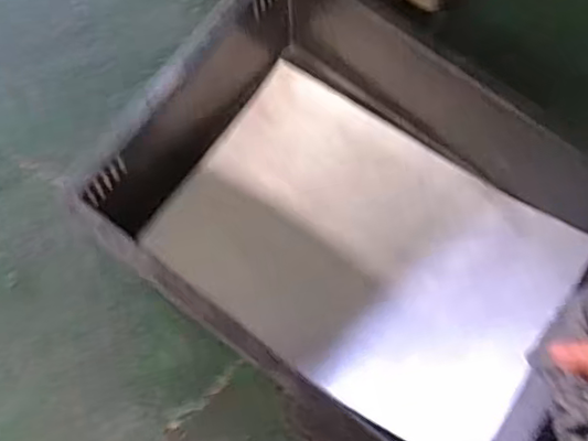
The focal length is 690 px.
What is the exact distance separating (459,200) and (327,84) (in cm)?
14.8

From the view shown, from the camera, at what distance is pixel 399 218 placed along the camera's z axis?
549mm

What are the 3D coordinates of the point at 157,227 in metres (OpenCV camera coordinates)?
(-0.106, 0.006, 0.533)

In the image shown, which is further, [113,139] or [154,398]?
[154,398]

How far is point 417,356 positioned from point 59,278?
0.290 meters

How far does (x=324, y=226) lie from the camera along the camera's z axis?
547 mm

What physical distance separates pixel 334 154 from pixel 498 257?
15.3 cm

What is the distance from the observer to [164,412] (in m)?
0.535

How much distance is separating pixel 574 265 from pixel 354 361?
7.04 inches

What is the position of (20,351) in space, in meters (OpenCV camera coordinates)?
(-0.216, 0.103, 0.541)

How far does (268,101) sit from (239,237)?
11.9cm

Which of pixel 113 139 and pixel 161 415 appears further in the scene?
pixel 161 415

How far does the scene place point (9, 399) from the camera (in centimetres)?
53.5

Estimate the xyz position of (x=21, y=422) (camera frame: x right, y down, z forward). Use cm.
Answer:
(-21.1, 15.6, 53.1)

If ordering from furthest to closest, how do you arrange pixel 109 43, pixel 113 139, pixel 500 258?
pixel 109 43
pixel 500 258
pixel 113 139

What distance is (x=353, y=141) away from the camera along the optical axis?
569 mm

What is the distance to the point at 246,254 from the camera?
1.776 ft

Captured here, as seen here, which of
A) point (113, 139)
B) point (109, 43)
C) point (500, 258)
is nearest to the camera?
point (113, 139)

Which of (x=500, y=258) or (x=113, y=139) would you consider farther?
(x=500, y=258)

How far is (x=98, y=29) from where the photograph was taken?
603 mm

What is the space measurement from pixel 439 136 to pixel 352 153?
0.236 ft

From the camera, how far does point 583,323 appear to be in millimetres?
420

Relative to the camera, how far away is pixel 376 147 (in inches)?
22.37
